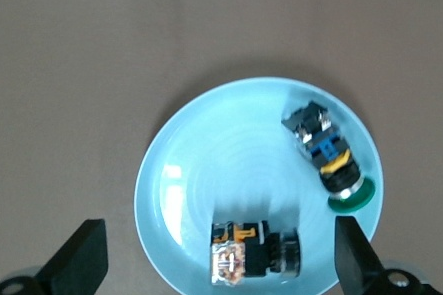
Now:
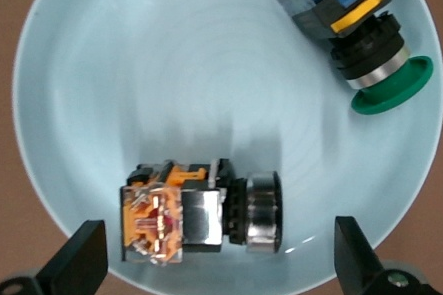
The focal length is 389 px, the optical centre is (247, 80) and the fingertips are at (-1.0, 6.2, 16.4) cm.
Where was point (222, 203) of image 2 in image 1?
[267, 251]
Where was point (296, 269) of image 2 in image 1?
[304, 288]
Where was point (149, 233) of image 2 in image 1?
[225, 268]
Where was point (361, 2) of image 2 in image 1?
[338, 158]
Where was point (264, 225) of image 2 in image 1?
[291, 265]
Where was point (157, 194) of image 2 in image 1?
[230, 247]
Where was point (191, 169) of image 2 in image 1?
[245, 227]
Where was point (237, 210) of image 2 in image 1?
[275, 254]
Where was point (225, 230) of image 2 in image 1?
[268, 265]
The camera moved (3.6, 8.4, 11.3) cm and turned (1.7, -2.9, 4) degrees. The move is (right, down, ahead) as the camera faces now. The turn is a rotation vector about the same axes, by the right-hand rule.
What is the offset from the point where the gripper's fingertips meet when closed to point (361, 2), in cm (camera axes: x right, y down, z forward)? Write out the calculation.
Same point in image 1: (338, 158)
Lens distortion: small
Without the rotation = (338, 158) rotated by (-1.7, 2.9, -4) degrees = (365, 164)
Disparity in y = 164 - 2 = 162 px
Pixels from centre = 164 - 80 = 84 px
Depth = (focal length × move down - pixels from centre × move ahead) / disparity = (389 × 8.4 - 84 × 11.3) / 162 = (3267.6 - 949.2) / 162 = 2318.4 / 162 = 14.3 cm
Right of the camera = (x - centre x) × depth / focal length = (361 - 247) × 14.3 / 389 = 4.2 cm
Down from the camera = (y - centre y) × depth / focal length = (2 - 80) × 14.3 / 389 = -2.9 cm
Offset = (right, down, depth) - fingertips = (4.2, -2.9, 14.3) - (-1.0, 6.2, 16.4) = (5.2, -9.1, -2.1) cm
Is that point where the fingertips would close? no
